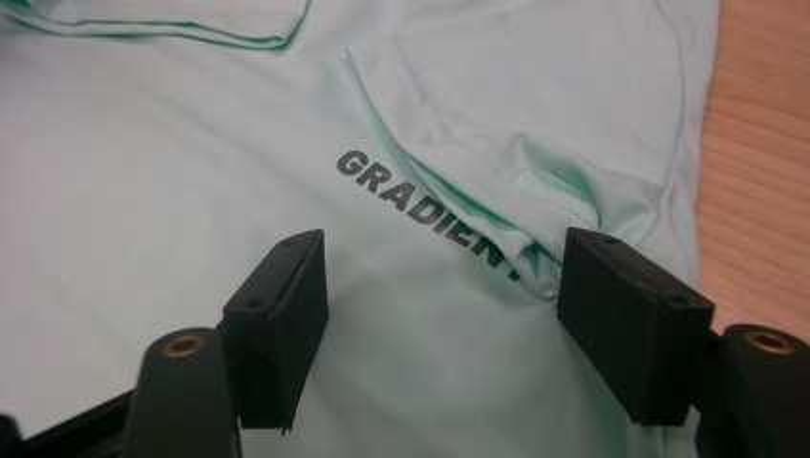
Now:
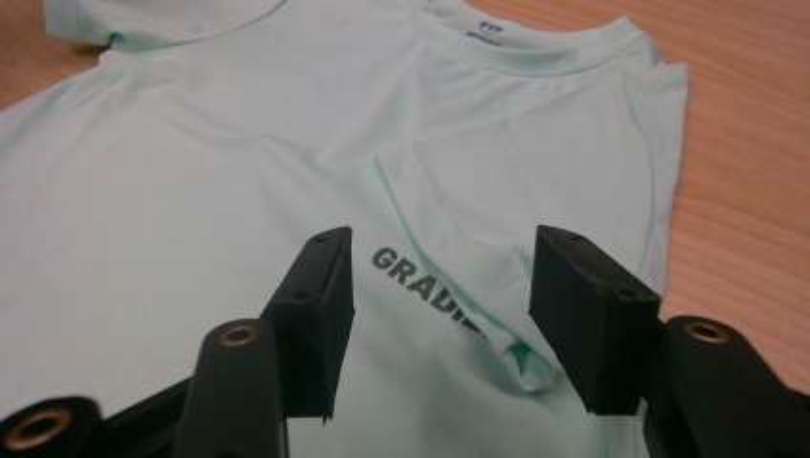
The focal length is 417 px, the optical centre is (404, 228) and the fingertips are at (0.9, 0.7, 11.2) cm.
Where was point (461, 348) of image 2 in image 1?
[448, 264]
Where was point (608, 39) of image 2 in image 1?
out of view
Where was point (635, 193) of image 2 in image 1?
[660, 91]
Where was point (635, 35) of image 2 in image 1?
out of view
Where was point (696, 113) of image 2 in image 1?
[730, 8]
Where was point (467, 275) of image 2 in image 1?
[459, 174]
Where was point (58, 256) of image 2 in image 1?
out of view
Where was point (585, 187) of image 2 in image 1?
[600, 84]
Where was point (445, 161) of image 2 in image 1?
[430, 55]
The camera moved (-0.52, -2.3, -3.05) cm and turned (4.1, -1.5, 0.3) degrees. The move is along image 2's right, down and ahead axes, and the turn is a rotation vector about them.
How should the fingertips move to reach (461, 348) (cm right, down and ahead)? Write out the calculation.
Match in image 1: (448, 264)
Lens distortion: small
Without the rotation = (448, 264) rotated by (-4.1, 1.5, -0.3) degrees = (460, 294)
Parallax in y = 294 - 348 = -54 px
Pixels from centre = 294 - 228 = 66 px
Depth = (focal length × move down - pixels from centre × move ahead) / parallax = (417 × (-2.3) - 66 × (-3.05)) / (-54) = (-959.1 - (-201.3)) / (-54) = -757.8 / (-54) = 14.0 cm
Right of the camera = (x - centre x) × depth / focal length = (461 - 404) × 14.0 / 417 = 1.9 cm
Down from the camera = (y - centre y) × depth / focal length = (348 - 228) × 14.0 / 417 = 4.0 cm
From the fingertips = (right, down, depth) - fingertips = (1.9, 4.0, 14.0) - (0.9, 0.7, 11.2) = (1.0, 3.3, 2.8) cm
Would closing now pinch that exact spot? no
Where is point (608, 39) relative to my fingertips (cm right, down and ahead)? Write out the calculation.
Match in image 1: out of view, so can't triangulate
Estimated depth ≈ 23.1 cm
Right of the camera ≈ 11.4 cm
Down from the camera ≈ -10.6 cm
From the fingertips = (right, down, depth) - fingertips = (11.4, -10.6, 23.1) - (0.9, 0.7, 11.2) = (10.5, -11.3, 11.9) cm
Would closing now pinch that exact spot? no
